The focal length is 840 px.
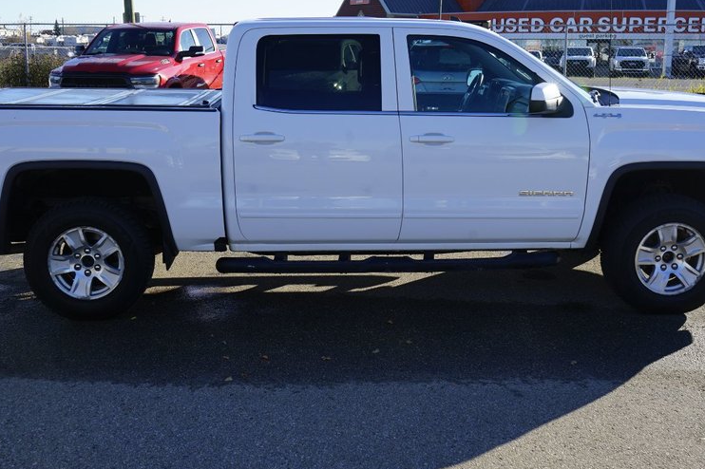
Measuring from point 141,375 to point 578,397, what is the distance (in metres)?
2.49

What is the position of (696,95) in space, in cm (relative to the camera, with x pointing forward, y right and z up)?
(648, 263, 106)

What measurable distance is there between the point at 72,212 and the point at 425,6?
2263 inches

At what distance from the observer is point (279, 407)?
450cm

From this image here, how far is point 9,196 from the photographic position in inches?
216

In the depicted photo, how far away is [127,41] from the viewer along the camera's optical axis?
15.3m

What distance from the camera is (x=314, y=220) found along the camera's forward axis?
5585 mm

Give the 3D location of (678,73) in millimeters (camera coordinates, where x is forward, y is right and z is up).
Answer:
(36171, 13892, 6860)

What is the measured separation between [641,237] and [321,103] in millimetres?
2352

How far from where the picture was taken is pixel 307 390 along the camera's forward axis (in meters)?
4.72

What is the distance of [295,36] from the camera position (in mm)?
5688

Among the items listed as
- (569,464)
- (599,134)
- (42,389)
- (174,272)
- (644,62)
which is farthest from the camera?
(644,62)

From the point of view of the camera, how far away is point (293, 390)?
4.73m

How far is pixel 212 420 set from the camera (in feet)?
14.2

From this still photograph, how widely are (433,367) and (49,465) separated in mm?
2243

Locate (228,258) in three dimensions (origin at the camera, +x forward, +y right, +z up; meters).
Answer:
(5.69, -0.84, -0.16)

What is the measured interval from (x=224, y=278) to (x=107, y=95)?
1734 millimetres

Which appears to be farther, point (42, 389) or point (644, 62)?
point (644, 62)

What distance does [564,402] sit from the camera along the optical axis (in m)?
4.61

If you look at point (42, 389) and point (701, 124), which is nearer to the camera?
point (42, 389)

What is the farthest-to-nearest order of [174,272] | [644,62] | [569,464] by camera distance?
[644,62], [174,272], [569,464]

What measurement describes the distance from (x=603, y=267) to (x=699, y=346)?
2.71 ft
